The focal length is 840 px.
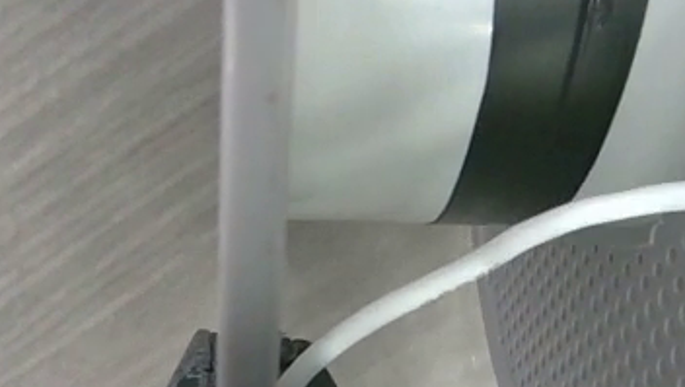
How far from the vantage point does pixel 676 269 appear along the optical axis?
0.123m

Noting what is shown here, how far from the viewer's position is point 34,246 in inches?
9.52

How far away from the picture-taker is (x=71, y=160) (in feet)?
0.792

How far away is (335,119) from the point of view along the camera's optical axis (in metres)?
0.132

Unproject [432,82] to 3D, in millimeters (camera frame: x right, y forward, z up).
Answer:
(13, 130, 17)

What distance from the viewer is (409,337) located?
0.240 m

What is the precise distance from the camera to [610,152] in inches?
5.21

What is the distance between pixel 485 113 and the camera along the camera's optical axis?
131 mm

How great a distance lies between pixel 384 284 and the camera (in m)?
0.241

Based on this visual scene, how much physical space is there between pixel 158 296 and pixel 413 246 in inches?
2.96

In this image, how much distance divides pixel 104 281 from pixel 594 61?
0.163m

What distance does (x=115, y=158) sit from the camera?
241 millimetres

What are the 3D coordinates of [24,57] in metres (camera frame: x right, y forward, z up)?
(-0.093, 0.242, 0.040)

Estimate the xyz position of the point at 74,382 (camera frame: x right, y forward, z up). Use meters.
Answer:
(-0.080, 0.242, -0.056)

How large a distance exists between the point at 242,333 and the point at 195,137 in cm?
18.1
